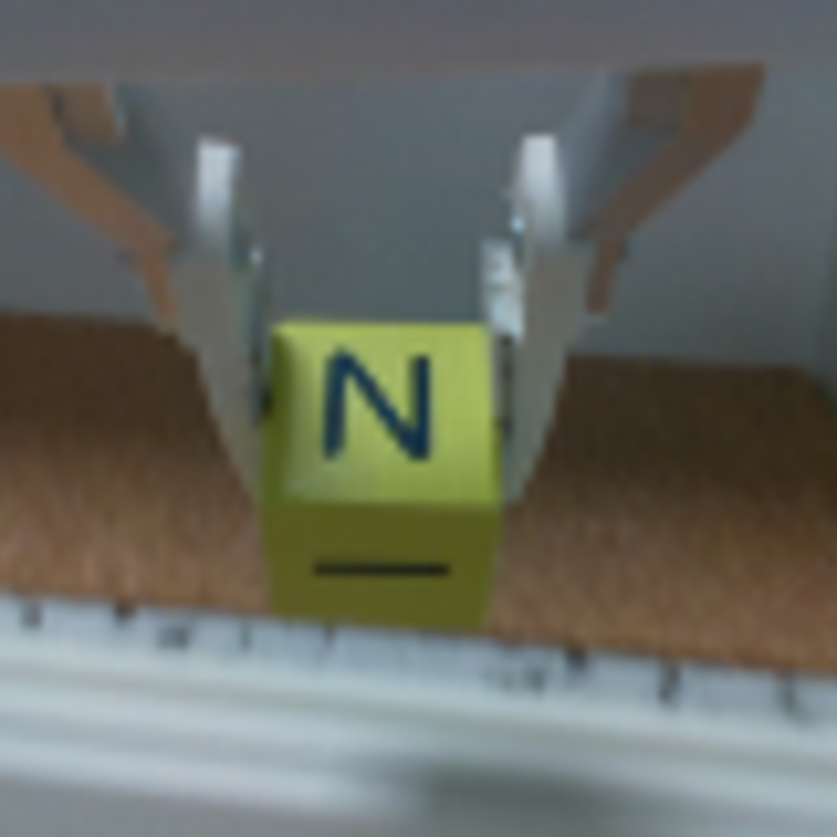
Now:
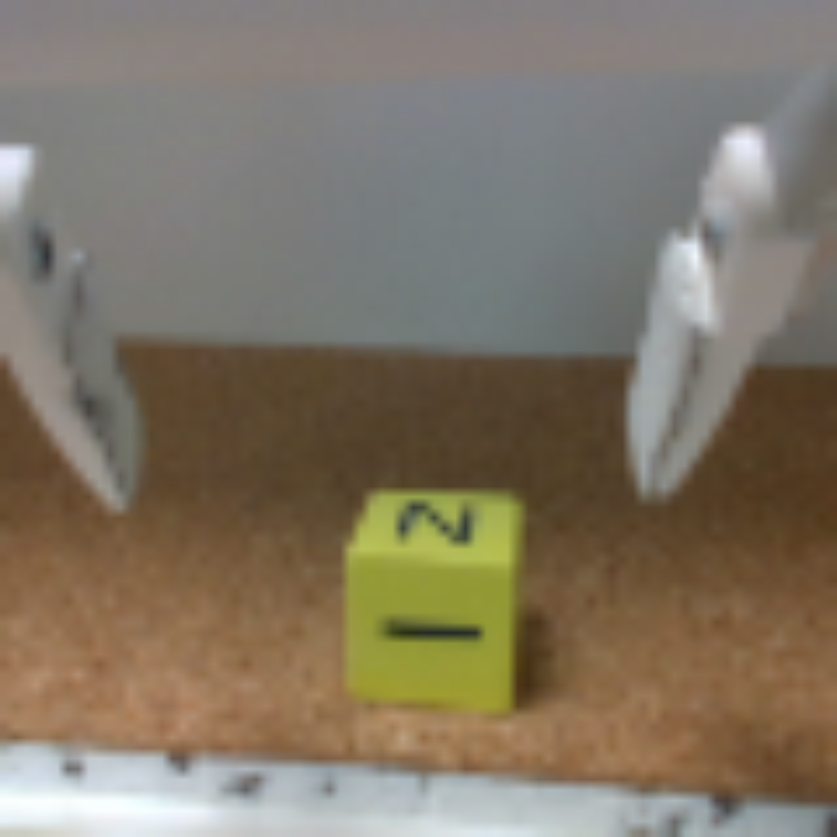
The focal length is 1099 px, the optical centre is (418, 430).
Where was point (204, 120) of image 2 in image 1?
[203, 122]
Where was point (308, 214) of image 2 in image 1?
[294, 212]
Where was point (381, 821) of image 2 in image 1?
[289, 668]
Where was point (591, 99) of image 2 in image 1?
[554, 119]
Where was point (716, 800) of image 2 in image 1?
[567, 656]
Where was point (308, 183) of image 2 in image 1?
[295, 184]
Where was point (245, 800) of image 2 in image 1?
[176, 648]
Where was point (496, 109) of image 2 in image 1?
[469, 124]
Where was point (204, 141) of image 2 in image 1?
[202, 141]
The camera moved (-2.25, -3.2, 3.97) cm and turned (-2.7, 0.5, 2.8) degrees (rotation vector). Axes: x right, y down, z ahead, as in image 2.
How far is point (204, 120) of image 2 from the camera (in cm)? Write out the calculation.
Match in image 1: (203, 122)
Lens distortion: small
With the camera's turn undone = (203, 122) rotated by (2.7, -0.5, -2.8) degrees = (174, 76)
Disparity in y = 76 - 120 = -44 px
Pixels from centre = 76 - 430 = -354 px
Depth = (focal length · move down - pixels from centre · move ahead) / disparity = (1099 · (-3.2) - (-354) · 3.97) / (-44) = (-3516.8 - (-1405.38)) / (-44) = -2111.42 / (-44) = 48.0 cm
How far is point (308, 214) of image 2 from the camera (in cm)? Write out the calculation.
Match in image 1: (294, 212)
Lens distortion: small
With the camera's turn undone = (294, 212) rotated by (2.7, -0.5, -2.8) degrees = (271, 164)
Disparity in y = 164 - 214 = -50 px
Pixels from centre = 164 - 430 = -266 px
Depth = (focal length · move down - pixels from centre · move ahead) / disparity = (1099 · (-3.2) - (-266) · 3.97) / (-50) = (-3516.8 - (-1056.02)) / (-50) = -2460.78 / (-50) = 49.2 cm
